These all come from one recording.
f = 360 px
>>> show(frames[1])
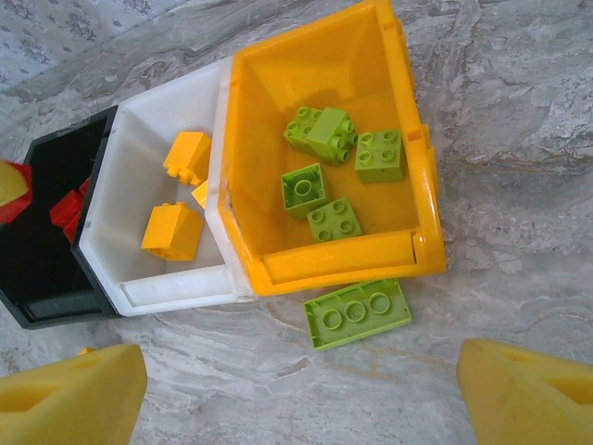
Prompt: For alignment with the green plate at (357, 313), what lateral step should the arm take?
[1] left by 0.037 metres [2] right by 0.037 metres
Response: 2

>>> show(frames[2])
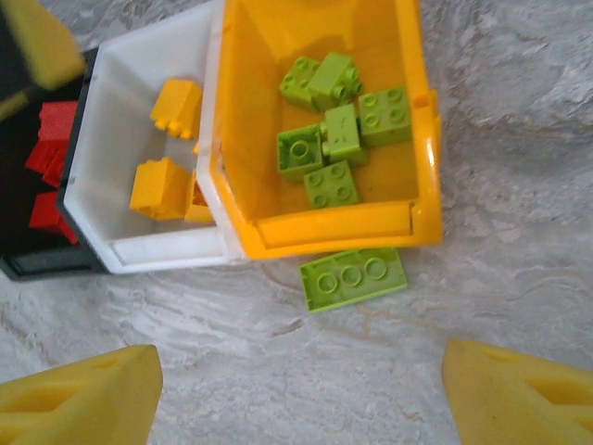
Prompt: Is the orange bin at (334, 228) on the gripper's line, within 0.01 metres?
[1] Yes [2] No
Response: 2

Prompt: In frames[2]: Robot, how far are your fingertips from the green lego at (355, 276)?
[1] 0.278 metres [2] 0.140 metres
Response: 2

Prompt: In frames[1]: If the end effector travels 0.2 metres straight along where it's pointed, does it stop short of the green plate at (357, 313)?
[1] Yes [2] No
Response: 2

